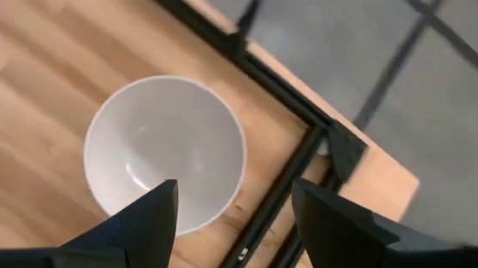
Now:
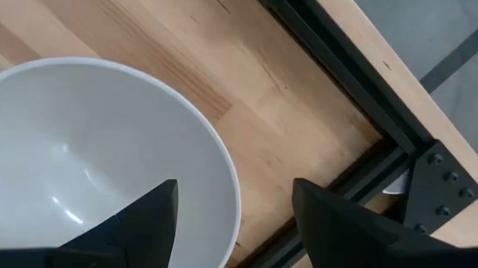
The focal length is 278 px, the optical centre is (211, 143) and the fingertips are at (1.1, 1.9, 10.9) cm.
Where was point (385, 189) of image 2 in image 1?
[317, 151]
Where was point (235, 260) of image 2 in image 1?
[240, 222]
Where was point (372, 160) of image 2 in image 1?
[306, 138]
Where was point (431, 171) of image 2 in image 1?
[338, 137]
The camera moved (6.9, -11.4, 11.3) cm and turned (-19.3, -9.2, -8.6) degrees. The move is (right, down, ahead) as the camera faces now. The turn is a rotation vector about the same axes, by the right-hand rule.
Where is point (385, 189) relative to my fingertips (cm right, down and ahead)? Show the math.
In image 1: (317, 151)
Lens distortion: small
Corrected for the turn = (317, 151) rotated by (19.3, 9.2, 8.6) degrees = (383, 73)
Parallax in y = 73 - 189 = -116 px
Pixels from centre = 73 - 143 = -70 px
Depth = (focal length * move down - pixels from centre * move ahead) / parallax = (278 * (-11.4) - (-70) * 11.3) / (-116) = (-3169.2 - (-791)) / (-116) = -2378.2 / (-116) = 20.5 cm
Right of the camera ~ 13.0 cm
Down from the camera ~ 3.4 cm
From the fingertips = (right, down, depth) - fingertips = (13.0, 3.4, 20.5) - (1.1, 1.9, 10.9) = (11.9, 1.5, 9.6) cm
If I closed now, would that point be between the fingertips? no
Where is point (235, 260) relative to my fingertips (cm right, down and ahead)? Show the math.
In image 1: (240, 222)
Lens distortion: small
Corrected for the turn = (240, 222) rotated by (19.3, 9.2, 8.6) degrees = (279, 134)
Parallax in y = 134 - 260 = -126 px
Pixels from centre = 134 - 143 = -9 px
Depth = (focal length * move down - pixels from centre * move ahead) / parallax = (278 * (-11.4) - (-9) * 11.3) / (-126) = (-3169.2 - (-101.7)) / (-126) = -3067.5 / (-126) = 24.3 cm
Right of the camera ~ 2.2 cm
Down from the camera ~ 10.4 cm
From the fingertips = (right, down, depth) - fingertips = (2.2, 10.4, 24.3) - (1.1, 1.9, 10.9) = (1.1, 8.5, 13.4) cm
If I closed now, would that point be between the fingertips? no
